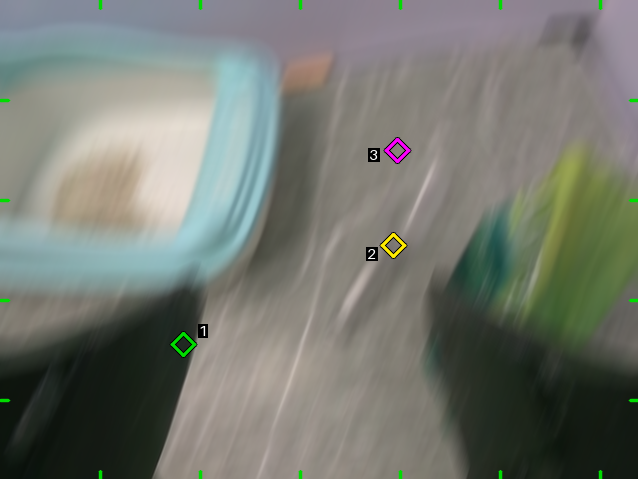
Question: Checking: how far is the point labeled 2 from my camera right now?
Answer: Around 473 mm.

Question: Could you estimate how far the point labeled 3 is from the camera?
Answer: I'd estimate 527 mm.

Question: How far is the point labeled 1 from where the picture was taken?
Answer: It's about 130 mm away.

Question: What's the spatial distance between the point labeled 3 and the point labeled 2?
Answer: 138 mm or so.

